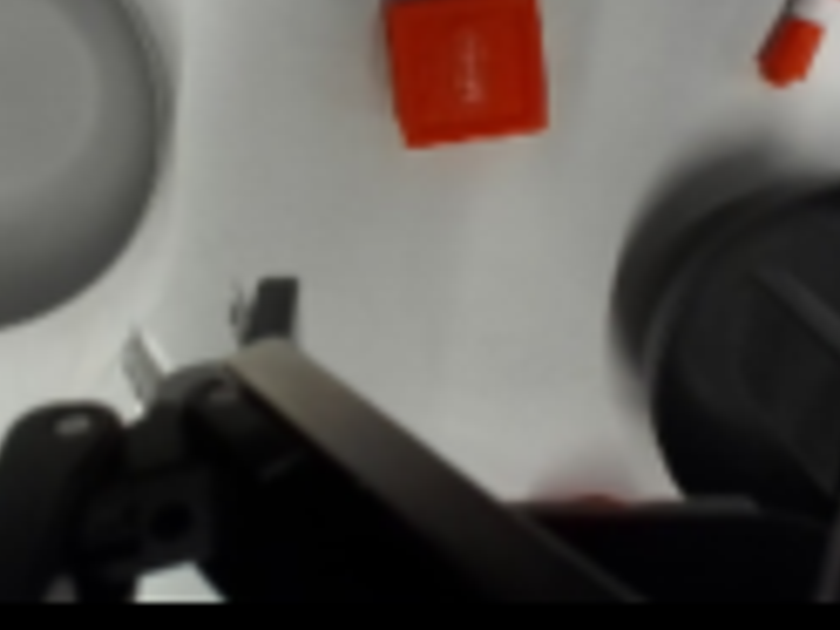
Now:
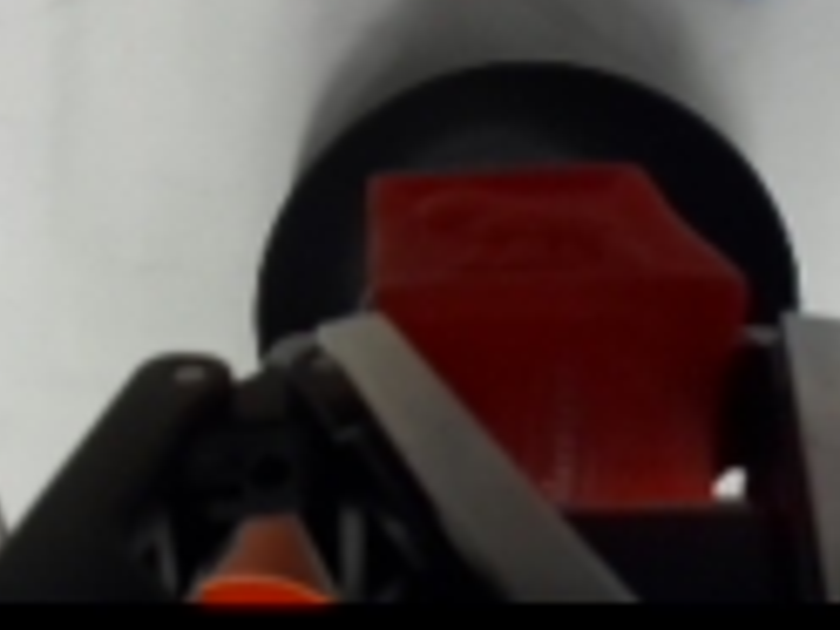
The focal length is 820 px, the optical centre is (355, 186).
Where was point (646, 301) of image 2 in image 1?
moved
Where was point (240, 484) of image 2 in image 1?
on the gripper
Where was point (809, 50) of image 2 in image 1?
out of view
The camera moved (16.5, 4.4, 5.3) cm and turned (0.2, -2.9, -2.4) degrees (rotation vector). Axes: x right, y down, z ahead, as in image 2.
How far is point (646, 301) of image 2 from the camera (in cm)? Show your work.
In image 1: it moved, so can't triangulate
Depth by eye ≈ 12.0 cm
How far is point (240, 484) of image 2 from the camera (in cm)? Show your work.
In image 1: it moves with the camera, so can't triangulate
Depth by eye ≈ 10.6 cm
